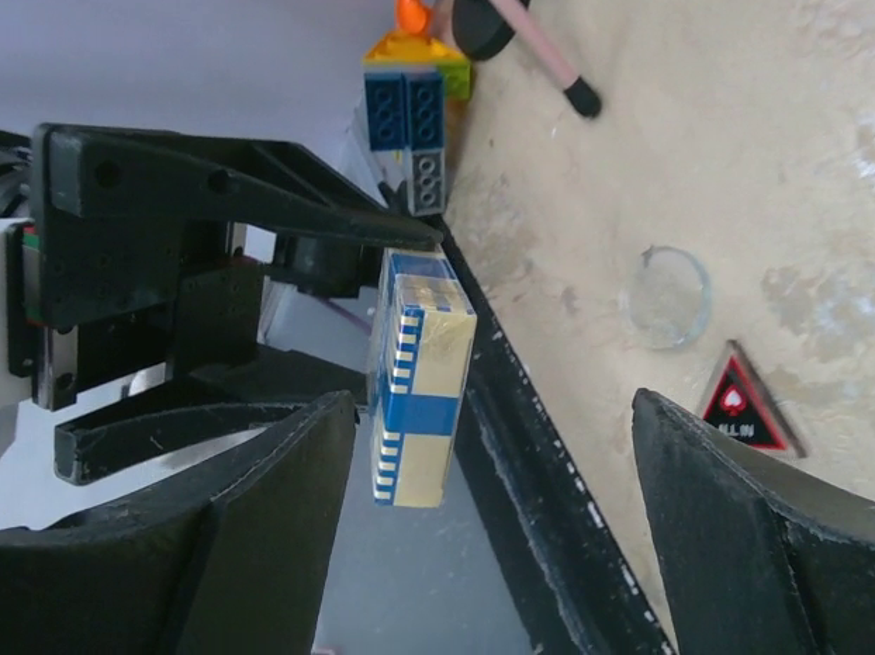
Figure out the distance from the fingertips to the triangular marker at column 743, row 415. Reply in plain English.
Answer:
Around 220 millimeters, I'd say.
